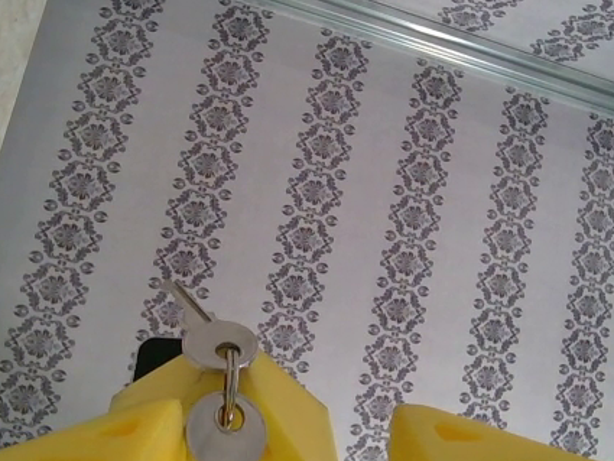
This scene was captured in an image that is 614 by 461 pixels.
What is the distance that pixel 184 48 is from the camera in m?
0.685

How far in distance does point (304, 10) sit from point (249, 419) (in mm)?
696

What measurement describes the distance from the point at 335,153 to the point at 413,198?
11.7 cm

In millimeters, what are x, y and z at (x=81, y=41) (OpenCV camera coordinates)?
(-265, -223, 652)

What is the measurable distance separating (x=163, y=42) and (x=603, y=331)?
694mm

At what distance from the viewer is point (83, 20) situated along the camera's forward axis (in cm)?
65.4

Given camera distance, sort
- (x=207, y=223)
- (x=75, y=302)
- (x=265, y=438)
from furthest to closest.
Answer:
(x=207, y=223) > (x=75, y=302) > (x=265, y=438)

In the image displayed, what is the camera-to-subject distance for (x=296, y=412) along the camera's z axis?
113 mm

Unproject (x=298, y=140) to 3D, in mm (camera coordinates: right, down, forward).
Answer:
(-11, -112, 709)

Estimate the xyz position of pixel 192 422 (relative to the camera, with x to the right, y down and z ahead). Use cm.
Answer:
(-2.0, 3.3, 9.7)

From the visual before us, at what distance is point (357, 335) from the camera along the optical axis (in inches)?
27.51

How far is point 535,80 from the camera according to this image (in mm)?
786

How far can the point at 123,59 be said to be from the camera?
0.664 m

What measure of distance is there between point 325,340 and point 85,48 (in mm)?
448

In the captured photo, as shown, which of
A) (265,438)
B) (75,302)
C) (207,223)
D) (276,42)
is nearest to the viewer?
(265,438)

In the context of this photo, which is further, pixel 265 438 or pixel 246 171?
pixel 246 171

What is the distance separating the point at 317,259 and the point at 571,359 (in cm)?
37.6

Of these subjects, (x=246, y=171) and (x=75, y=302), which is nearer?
(x=75, y=302)

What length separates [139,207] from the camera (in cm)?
65.0

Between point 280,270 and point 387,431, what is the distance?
234 mm

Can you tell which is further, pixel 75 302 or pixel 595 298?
pixel 595 298

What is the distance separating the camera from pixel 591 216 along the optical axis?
0.805 m

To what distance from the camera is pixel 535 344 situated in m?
0.761
